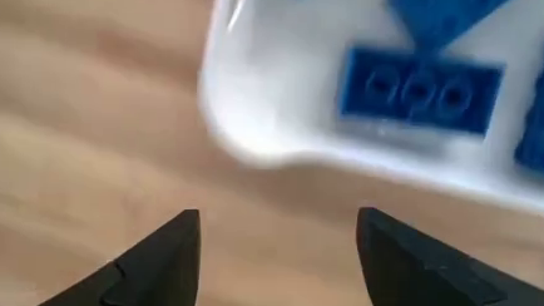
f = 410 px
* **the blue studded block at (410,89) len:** 6.3cm.
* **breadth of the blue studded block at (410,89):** 2.8cm.
